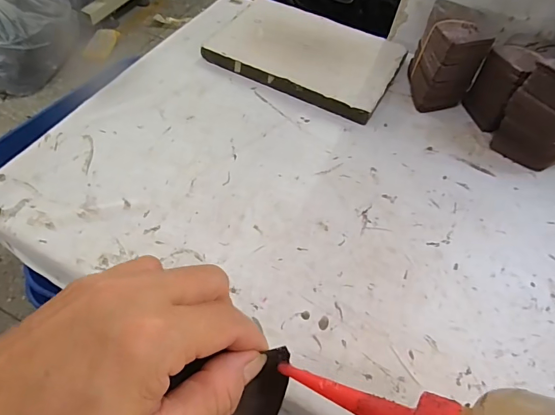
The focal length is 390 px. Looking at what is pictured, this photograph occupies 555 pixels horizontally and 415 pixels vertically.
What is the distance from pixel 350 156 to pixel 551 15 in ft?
1.227

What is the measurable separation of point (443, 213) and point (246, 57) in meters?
0.382

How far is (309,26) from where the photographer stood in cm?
70.4

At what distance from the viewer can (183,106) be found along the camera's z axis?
0.592 meters

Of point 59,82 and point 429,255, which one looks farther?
point 59,82

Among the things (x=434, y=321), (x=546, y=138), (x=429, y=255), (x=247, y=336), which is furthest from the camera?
(x=546, y=138)

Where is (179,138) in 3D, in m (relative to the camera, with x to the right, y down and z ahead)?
(-0.139, -0.098, 0.552)

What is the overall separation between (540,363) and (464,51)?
40.4 centimetres

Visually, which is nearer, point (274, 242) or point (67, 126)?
point (274, 242)

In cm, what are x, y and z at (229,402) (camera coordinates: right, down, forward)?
(-1.9, 7.9, 15.5)

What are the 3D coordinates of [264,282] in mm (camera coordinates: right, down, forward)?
(-16, 85, 436)

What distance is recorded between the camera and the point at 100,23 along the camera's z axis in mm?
1740

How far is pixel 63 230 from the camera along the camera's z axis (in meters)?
0.450

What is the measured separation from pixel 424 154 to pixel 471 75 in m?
0.154

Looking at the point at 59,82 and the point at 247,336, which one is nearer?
the point at 247,336

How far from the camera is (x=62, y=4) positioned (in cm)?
162.5

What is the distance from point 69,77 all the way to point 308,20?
52.39 inches

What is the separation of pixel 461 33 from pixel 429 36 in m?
0.050

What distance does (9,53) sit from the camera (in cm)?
141.9

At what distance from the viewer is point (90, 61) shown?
1672 mm

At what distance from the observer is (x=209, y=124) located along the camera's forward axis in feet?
1.884

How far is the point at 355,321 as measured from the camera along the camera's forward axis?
1.391ft

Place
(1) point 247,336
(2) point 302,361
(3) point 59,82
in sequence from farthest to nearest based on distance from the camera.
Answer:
(3) point 59,82 > (2) point 302,361 > (1) point 247,336
